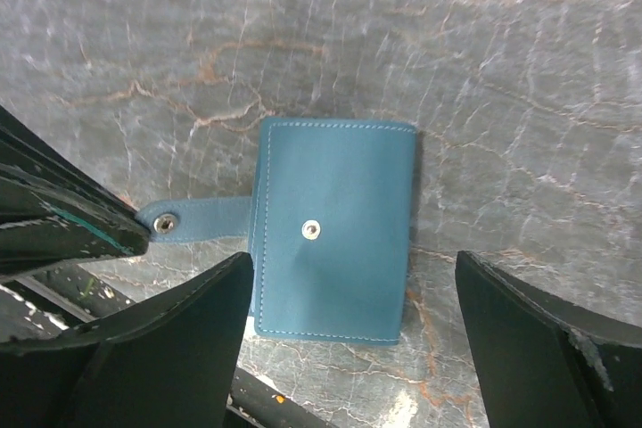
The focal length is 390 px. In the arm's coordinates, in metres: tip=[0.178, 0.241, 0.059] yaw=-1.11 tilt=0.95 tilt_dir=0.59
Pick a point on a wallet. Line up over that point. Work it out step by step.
Wallet: pixel (324, 216)
Where the gripper would land: (366, 255)
Gap right in the image ≈ -0.019 m
Gap up in the image ≈ 0.018 m
Image right, in the arm's axes = (cos(yaw), sin(yaw)) = (cos(-1.11), sin(-1.11)) = (0.445, -0.896)
Image up, in the arm's axes = (-sin(yaw), cos(yaw)) = (0.896, 0.445)
Move = gap right × image right + gap up × image up = -0.019 × (0.445, -0.896) + 0.018 × (0.896, 0.445) = (0.008, 0.025) m
Goal = tip + move = (0.178, 0.241) + (0.008, 0.025) = (0.186, 0.266) m
Length of the move = √(0.008² + 0.025²) = 0.026 m
Lined up already (within 0.02 m)? 0.026 ≥ 0.02, so no
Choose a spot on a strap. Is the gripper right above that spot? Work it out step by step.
Strap: pixel (182, 220)
Where the gripper would land: (366, 255)
Gap right in the image ≈ -0.077 m
Gap up in the image ≈ 0.016 m
Image right, in the arm's axes = (cos(yaw), sin(yaw)) = (cos(-1.11), sin(-1.11)) = (0.445, -0.896)
Image up, in the arm's axes = (-sin(yaw), cos(yaw)) = (0.896, 0.445)
Move = gap right × image right + gap up × image up = -0.077 × (0.445, -0.896) + 0.016 × (0.896, 0.445) = (-0.020, 0.076) m
Goal = tip + move = (0.178, 0.241) + (-0.020, 0.076) = (0.158, 0.317) m
Length of the move = √((-0.020)² + 0.076²) = 0.079 m
Lined up (within 0.02 m)? 0.079 ≥ 0.02, so no
